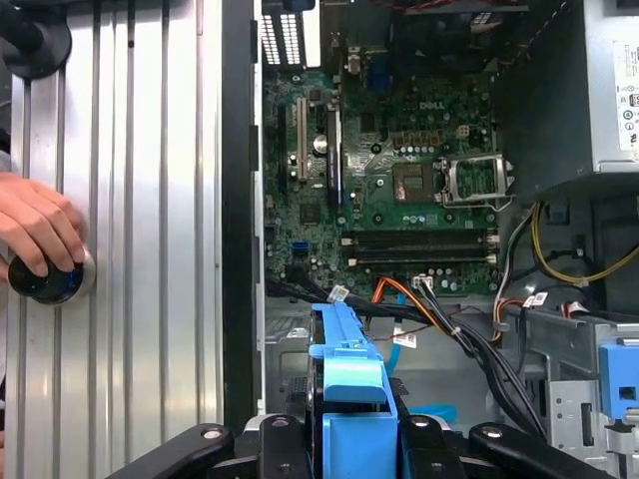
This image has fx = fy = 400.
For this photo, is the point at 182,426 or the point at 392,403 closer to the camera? That's the point at 392,403.
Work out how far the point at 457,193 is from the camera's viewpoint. Looks like 40.8cm.
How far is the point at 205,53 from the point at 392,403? Around 45.2cm, point to point.
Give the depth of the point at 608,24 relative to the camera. Roughly 28.1cm from the viewpoint.
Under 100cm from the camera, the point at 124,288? yes
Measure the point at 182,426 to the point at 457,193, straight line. Around 38.4cm, point to point.
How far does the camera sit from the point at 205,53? About 45.1cm.
